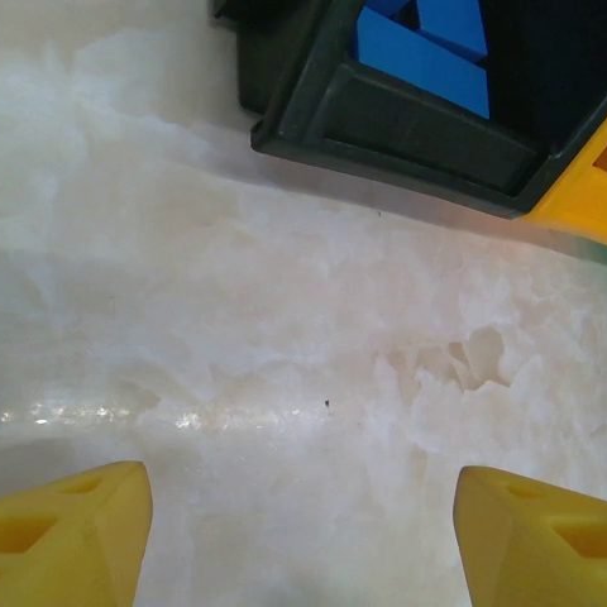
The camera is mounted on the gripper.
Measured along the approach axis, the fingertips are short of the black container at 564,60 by 12.6 centimeters.
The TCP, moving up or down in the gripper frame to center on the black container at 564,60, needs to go 7.4 centimeters up.
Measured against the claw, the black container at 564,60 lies right.
